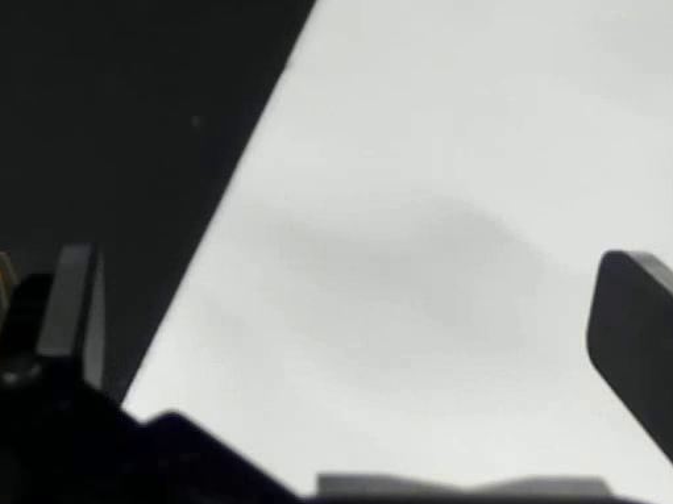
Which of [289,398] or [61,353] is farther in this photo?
[289,398]

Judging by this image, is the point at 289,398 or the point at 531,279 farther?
the point at 289,398

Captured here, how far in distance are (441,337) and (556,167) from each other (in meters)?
0.05

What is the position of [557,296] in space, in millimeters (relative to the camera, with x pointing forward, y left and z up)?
(205, -45, -9)

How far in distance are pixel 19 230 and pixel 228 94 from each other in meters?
0.07

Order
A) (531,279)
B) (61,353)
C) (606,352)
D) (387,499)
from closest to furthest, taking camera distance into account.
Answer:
(387,499)
(61,353)
(606,352)
(531,279)

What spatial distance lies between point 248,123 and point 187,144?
0.02 m

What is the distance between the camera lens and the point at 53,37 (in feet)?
0.63

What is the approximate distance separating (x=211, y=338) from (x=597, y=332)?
97mm

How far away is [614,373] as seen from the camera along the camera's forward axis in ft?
0.55

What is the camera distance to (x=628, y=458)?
0.22 m

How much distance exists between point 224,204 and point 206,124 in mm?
21

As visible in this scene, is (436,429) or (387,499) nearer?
(387,499)

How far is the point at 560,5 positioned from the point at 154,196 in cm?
9.7

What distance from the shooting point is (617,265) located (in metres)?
0.16

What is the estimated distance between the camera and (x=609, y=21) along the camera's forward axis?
0.17m

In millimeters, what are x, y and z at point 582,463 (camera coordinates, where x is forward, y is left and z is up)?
(227, -55, -48)

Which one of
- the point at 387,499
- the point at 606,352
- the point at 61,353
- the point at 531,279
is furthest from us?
the point at 531,279

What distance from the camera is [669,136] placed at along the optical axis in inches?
7.15

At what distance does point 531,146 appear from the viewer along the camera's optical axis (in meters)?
0.19

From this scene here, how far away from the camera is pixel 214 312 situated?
0.23m

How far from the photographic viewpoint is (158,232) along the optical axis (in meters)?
0.21

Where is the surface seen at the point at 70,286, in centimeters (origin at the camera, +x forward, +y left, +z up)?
(13.4, 4.0, -0.5)
